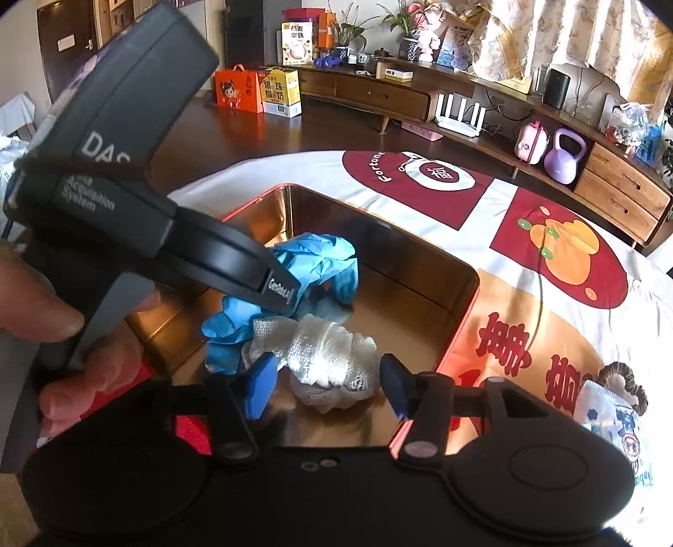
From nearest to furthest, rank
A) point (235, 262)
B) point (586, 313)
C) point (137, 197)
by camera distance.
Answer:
point (137, 197)
point (235, 262)
point (586, 313)

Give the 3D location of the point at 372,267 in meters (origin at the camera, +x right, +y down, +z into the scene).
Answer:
(0.036, -0.017, 0.267)

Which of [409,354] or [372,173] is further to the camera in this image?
[372,173]

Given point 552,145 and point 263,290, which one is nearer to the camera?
point 263,290

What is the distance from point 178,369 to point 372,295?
16.3 centimetres

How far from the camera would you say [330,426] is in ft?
0.616

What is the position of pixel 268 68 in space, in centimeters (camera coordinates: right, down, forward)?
(-40.0, -141.5, 165.1)

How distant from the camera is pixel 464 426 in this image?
0.593 ft

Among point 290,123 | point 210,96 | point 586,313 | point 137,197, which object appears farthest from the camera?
point 210,96

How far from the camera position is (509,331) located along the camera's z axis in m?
0.236

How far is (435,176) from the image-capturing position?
403 millimetres

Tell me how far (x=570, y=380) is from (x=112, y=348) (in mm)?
321

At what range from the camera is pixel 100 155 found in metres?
0.061

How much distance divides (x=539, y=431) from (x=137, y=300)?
5.62 inches

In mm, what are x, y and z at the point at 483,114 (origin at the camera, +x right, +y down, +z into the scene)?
(804, -899, 1314)

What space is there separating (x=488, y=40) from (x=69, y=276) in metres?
1.804

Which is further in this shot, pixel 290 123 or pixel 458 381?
pixel 290 123

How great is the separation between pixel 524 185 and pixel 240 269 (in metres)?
1.740

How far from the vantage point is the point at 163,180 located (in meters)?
1.359

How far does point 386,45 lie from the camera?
4.863 feet

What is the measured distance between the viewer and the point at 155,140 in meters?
0.074

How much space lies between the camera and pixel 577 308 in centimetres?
25.7

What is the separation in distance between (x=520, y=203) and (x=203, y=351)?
0.432 m
